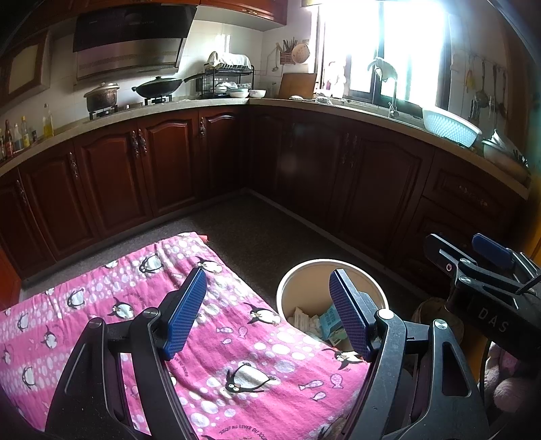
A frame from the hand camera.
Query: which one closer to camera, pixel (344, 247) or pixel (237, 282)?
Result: pixel (237, 282)
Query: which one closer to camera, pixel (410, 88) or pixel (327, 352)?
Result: pixel (327, 352)
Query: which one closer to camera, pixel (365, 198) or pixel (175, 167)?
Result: pixel (365, 198)
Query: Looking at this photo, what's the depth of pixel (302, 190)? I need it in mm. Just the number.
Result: 1281
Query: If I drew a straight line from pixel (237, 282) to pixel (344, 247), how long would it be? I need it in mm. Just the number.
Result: 975
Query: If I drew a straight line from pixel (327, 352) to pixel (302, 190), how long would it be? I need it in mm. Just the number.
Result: 1134
